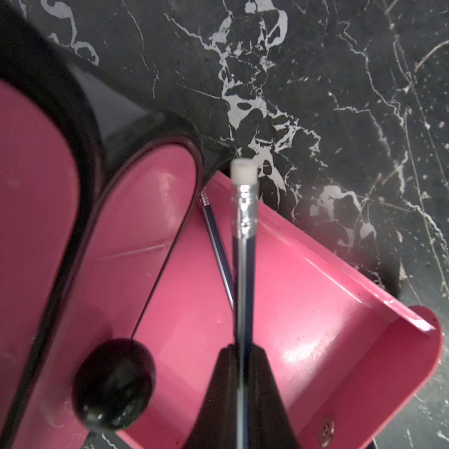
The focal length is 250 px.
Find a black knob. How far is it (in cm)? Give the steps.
Location: (113, 385)
Endpoints: (84, 361), (143, 410)
Apparent span = sqrt((143 - 84)^2 + (410 - 361)^2) = 77 px
Real span ≈ 2.9 cm
Distance = focal length * real span / apparent span = 250 * 2.9 / 77 = 9.4 cm
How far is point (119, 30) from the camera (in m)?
0.190
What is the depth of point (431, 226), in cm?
14.9
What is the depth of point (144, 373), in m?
0.100
